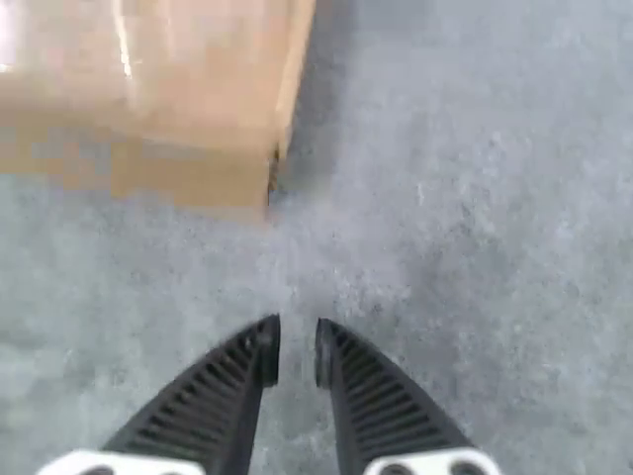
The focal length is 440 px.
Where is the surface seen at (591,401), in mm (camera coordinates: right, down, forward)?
(99, 61, 166)

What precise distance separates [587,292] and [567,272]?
0.01 m

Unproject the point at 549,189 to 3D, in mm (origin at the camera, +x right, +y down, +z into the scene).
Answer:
(93, -20, 186)

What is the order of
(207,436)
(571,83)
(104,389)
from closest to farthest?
(207,436), (104,389), (571,83)

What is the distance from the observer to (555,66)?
202mm

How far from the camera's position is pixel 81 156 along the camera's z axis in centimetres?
16.1

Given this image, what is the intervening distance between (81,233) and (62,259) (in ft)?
0.04

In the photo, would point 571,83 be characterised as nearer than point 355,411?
No

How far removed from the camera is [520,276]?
17.5 centimetres

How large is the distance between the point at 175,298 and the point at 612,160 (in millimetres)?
189

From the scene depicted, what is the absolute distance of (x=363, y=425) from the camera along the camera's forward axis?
88 millimetres

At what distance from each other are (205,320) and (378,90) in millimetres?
115

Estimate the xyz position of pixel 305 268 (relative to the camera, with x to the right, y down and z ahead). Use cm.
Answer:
(-0.7, 1.1, 16.4)

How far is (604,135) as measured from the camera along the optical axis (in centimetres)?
19.7

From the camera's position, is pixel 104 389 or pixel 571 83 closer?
pixel 104 389

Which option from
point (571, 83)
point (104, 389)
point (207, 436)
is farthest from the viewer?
point (571, 83)

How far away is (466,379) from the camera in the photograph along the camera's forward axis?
0.530 feet

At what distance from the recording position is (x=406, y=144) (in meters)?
0.18

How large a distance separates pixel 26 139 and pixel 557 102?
21.3 centimetres

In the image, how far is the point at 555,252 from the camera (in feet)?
0.59

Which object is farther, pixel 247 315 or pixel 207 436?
pixel 247 315

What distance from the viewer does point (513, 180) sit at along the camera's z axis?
185 millimetres

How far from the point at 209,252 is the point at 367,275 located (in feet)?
0.19
